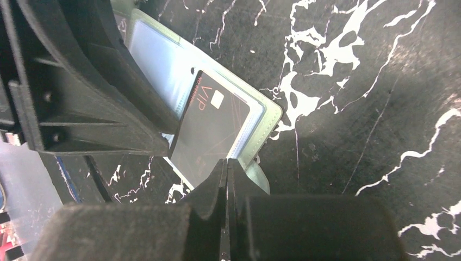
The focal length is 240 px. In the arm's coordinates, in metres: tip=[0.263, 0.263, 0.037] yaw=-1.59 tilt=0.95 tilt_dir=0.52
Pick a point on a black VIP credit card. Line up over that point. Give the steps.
Black VIP credit card: at (216, 112)
Where the gripper would land: (244, 157)
Gap right in the picture ≈ -0.021 m
Gap up in the picture ≈ 0.032 m
Picture right, in the arm's axes = (cos(yaw), sin(yaw)) = (cos(-1.59), sin(-1.59)) = (-0.019, -1.000)
Picture up, in the arm's axes = (-sin(yaw), cos(yaw)) = (1.000, -0.019)
Move = gap right * picture right + gap up * picture up = -0.021 * (-0.019, -1.000) + 0.032 * (1.000, -0.019) = (0.032, 0.020) m
Target = tip + move = (0.263, 0.263) + (0.032, 0.020) = (0.295, 0.283) m
Length of the move = sqrt(0.032^2 + 0.020^2) = 0.038 m
Already lined up (within 0.02 m)? 0.038 >= 0.02, so no
